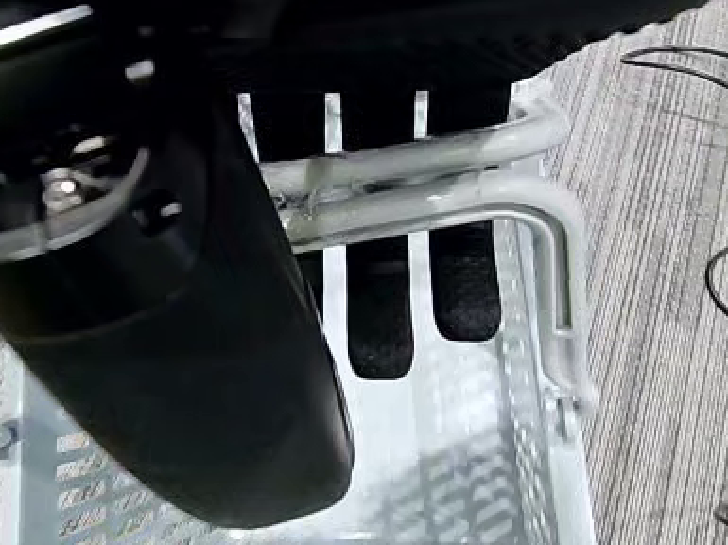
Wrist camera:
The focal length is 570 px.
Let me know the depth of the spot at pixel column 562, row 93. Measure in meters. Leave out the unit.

0.815

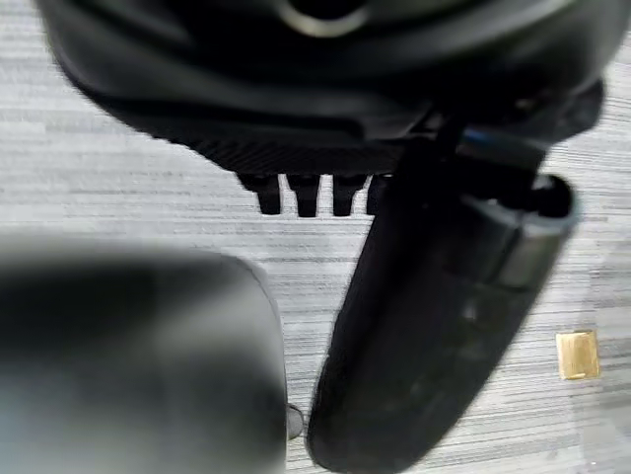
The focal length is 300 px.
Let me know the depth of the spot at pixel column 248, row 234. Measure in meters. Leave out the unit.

0.621

